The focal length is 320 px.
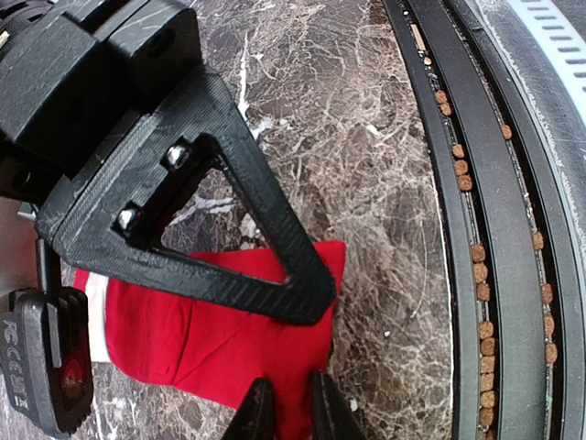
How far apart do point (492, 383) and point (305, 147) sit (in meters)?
0.150

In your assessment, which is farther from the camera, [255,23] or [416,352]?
[255,23]

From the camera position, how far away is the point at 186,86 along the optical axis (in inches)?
2.96

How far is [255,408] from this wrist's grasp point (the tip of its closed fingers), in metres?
0.025

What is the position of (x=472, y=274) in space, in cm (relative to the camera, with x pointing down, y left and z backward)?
(2.2, -7.7, -11.3)

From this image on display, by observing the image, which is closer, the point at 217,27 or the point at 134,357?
the point at 134,357

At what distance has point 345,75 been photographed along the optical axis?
17.8 cm

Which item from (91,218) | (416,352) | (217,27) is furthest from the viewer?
(217,27)

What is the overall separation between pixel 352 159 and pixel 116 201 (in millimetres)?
117

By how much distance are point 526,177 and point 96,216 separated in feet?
0.556

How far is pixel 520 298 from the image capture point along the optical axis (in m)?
0.101

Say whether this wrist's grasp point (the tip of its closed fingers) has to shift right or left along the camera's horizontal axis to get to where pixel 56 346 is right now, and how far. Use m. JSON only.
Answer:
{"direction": "left", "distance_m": 0.072}

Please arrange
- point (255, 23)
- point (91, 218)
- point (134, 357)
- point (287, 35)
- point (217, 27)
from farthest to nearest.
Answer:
point (217, 27) → point (255, 23) → point (287, 35) → point (134, 357) → point (91, 218)

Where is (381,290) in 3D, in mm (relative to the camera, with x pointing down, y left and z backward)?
(29, -41, -128)

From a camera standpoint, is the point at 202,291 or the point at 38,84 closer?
the point at 38,84

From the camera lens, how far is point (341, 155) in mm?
160

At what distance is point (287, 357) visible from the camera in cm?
12.5

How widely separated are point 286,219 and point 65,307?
76 mm

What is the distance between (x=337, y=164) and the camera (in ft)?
0.520

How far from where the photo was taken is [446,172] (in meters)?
0.133

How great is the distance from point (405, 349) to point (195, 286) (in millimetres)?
88

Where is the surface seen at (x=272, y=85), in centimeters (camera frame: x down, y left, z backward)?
(-9.2, 0.9, -20.1)

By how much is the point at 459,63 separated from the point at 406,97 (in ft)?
0.136

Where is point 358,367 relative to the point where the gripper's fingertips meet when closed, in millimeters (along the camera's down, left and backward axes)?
(9, -29, -30)

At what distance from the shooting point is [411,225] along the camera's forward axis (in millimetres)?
132

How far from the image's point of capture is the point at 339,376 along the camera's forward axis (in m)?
0.122

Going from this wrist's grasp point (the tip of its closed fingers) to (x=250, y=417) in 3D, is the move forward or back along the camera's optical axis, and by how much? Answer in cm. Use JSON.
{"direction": "back", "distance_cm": 2.6}
